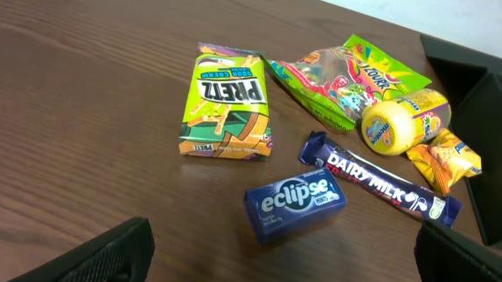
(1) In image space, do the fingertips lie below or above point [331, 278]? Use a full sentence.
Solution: The fingertips appear above point [331, 278] in the camera image.
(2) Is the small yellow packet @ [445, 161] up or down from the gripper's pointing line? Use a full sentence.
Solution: In the gripper's frame, pointing straight at the small yellow packet @ [445, 161] requires the gripper to move down.
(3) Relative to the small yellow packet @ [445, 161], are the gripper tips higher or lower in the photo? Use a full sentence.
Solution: In the photo, the gripper tips appear lower than the small yellow packet @ [445, 161].
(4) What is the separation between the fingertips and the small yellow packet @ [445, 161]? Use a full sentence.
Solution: The gap between the jaw tips and the small yellow packet @ [445, 161] is about 24.1 cm.
